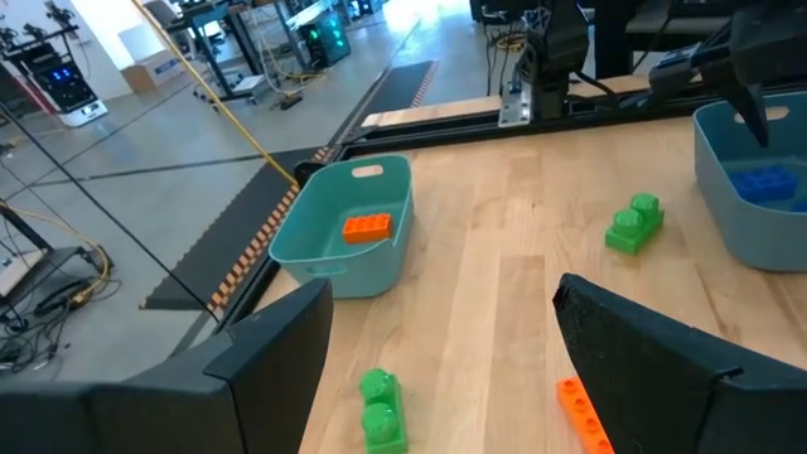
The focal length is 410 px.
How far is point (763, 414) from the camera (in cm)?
5.1
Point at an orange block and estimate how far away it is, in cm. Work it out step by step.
Location: (366, 228)
Edges: (344, 231), (391, 225)
Apparent size = √((391 − 344)² + (231 − 225)²) = 47 px
Real size ≈ 6.7 cm
Distance from the camera = focal length × real size ÷ apparent size = 410 × 6.7 ÷ 47 = 58.4 cm
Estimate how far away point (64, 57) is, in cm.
501.0
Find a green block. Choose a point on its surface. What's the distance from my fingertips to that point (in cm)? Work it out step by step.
Where the fingertips would meet: at (444, 302), depth ≈ 11.0 cm
Green block: at (387, 397), depth ≈ 33.8 cm
Forward = object depth − fingertip depth = 33.8 − 11.0 = 22.8 cm
Right of the fingertips ≈ -2.6 cm
Down from the fingertips ≈ 12.0 cm
Straight-line distance = √(forward² + right² + down²) = √(22.8² + (-2.6)² + 12.0²) = 25.9 cm
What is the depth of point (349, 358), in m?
0.416
